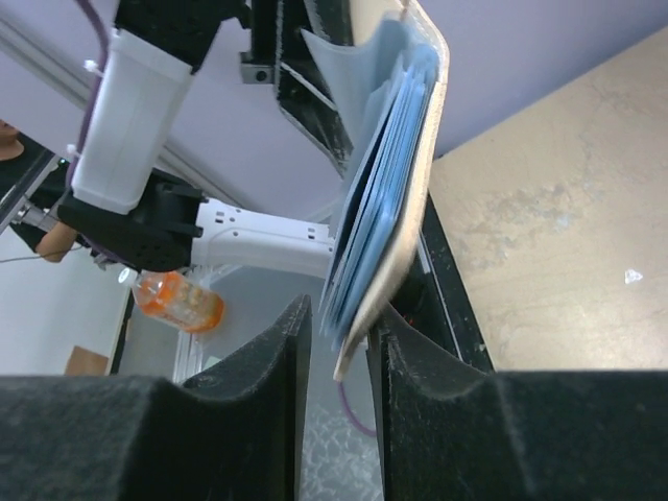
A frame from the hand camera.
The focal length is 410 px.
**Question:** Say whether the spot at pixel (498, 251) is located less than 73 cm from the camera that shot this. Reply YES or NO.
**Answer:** YES.

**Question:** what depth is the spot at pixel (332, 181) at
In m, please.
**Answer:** 0.796 m.

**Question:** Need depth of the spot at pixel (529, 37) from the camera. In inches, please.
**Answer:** 23.8 in.

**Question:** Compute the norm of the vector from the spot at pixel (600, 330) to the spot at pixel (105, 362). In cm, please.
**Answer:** 290.4 cm.

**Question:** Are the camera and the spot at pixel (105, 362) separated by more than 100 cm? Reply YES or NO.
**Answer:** YES.

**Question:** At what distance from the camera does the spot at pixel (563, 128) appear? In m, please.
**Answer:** 0.602 m.

